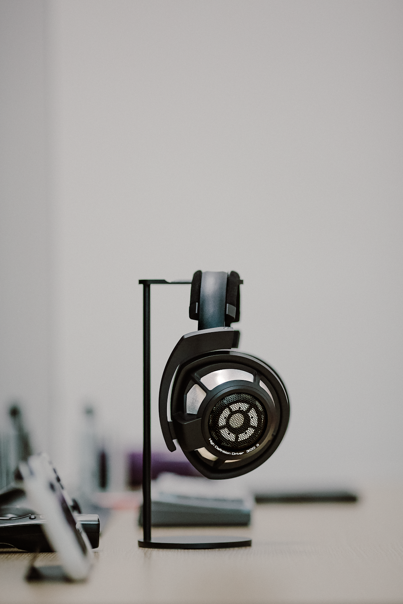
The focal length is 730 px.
wondering how long the black headphone is
Round it.
About 0.22 m.
Can you tell how far the black headphone is from the camera? Round it.
About 0.75 m.
Please tell me whether the purple object at pixel (158,466) or the headphone stand is farther from the camera.
The purple object.
